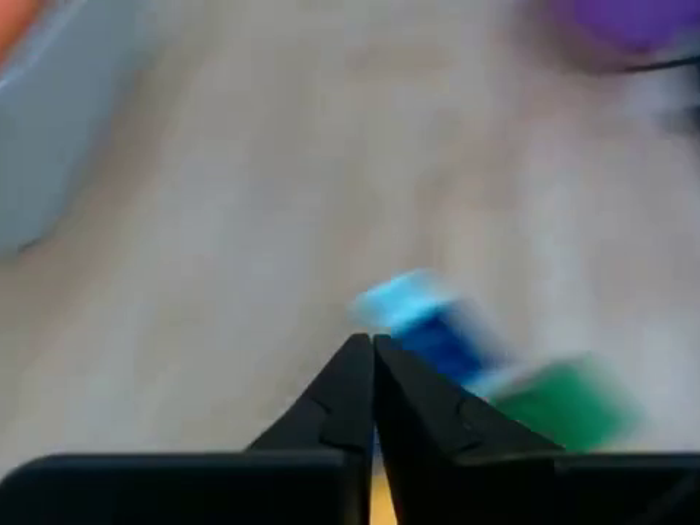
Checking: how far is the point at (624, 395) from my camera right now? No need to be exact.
0.24 m.
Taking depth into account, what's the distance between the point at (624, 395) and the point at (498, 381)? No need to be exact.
0.07 m.
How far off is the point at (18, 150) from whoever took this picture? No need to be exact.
0.15 m.
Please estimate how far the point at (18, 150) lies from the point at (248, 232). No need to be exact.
0.10 m.
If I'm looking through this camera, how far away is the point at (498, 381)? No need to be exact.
0.22 m.
